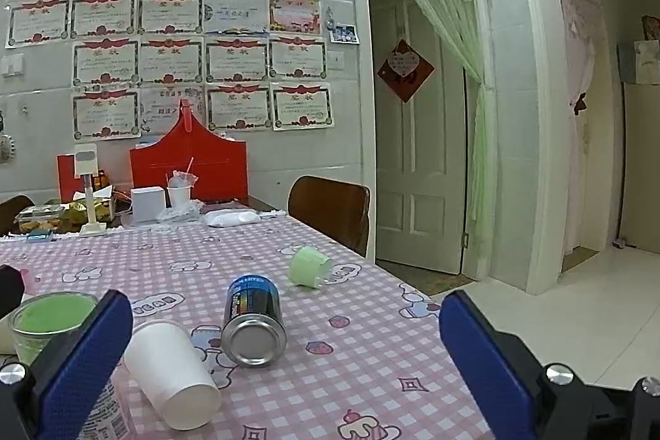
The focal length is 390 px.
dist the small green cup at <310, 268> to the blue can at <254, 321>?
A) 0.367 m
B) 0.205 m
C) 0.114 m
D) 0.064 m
B
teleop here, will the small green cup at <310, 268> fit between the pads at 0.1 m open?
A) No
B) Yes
B
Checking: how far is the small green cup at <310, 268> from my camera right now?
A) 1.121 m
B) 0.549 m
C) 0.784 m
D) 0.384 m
B
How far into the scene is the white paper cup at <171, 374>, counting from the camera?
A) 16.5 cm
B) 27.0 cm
B
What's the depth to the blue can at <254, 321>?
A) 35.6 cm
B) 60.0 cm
A
